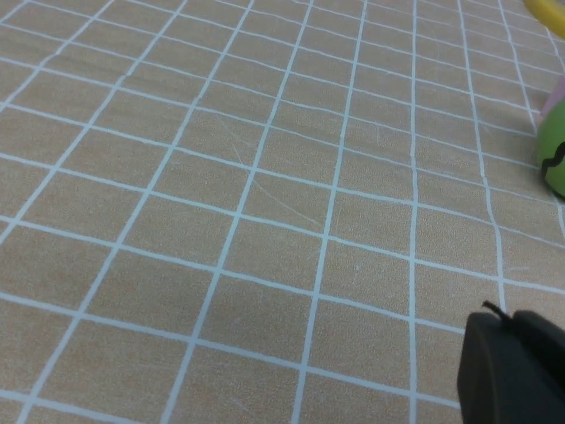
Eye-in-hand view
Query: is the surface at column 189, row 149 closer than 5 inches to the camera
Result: No.
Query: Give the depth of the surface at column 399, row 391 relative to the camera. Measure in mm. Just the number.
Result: 238
